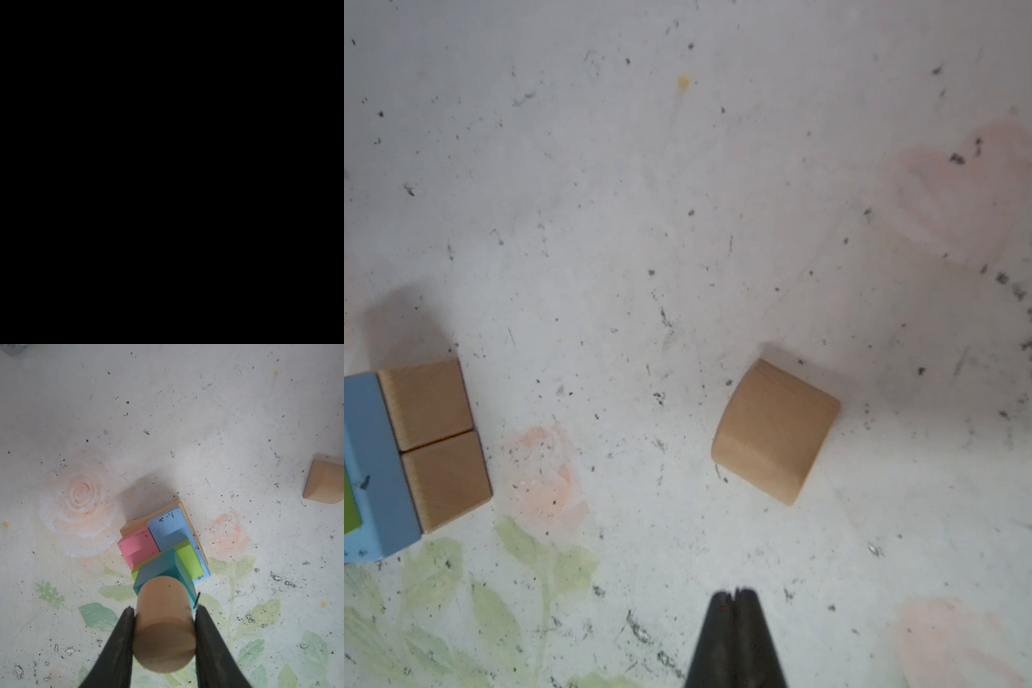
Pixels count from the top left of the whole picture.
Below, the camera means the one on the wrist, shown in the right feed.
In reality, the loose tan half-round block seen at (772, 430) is 29 millimeters wide.
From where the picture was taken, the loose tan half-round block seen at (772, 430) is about 123 millimeters away.
